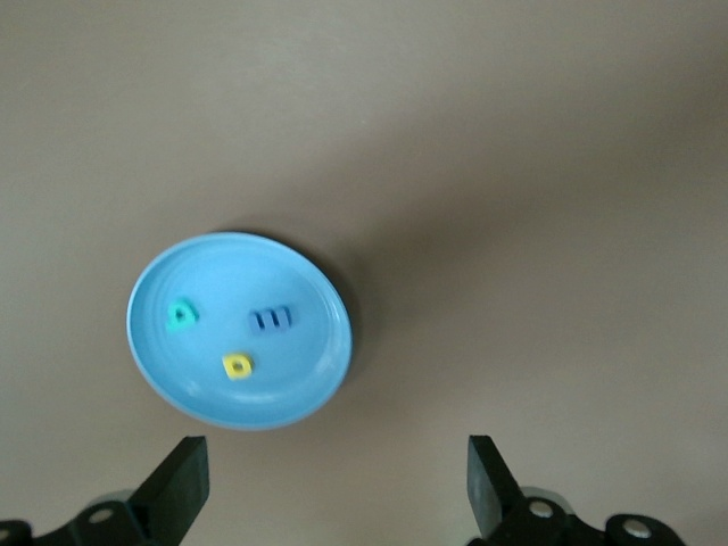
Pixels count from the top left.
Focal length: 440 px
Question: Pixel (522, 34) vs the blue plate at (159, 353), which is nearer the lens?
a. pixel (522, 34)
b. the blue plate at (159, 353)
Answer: a. pixel (522, 34)

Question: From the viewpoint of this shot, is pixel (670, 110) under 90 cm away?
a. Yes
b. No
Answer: a. Yes

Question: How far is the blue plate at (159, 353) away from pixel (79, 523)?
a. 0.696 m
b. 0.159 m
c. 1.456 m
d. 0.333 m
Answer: d. 0.333 m

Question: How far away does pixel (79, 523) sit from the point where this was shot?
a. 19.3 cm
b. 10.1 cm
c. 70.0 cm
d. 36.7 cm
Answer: b. 10.1 cm

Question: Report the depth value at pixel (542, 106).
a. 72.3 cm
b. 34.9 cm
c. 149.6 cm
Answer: b. 34.9 cm

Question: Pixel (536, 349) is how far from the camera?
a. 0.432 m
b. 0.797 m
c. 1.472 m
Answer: a. 0.432 m

